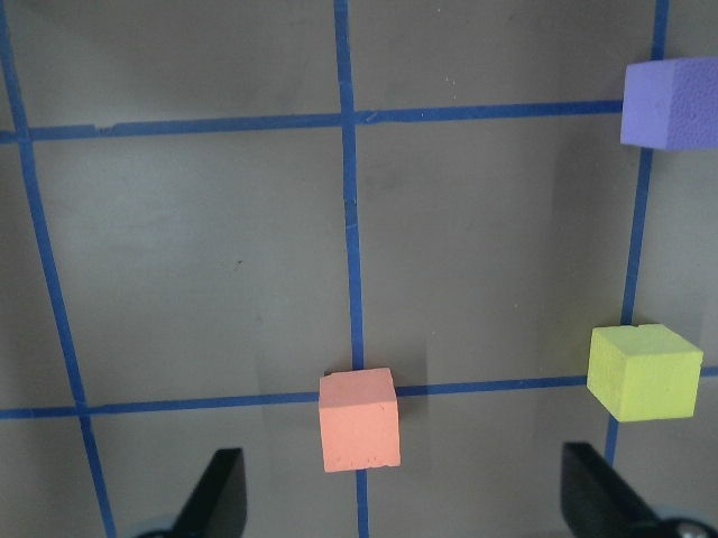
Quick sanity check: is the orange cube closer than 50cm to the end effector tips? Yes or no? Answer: yes
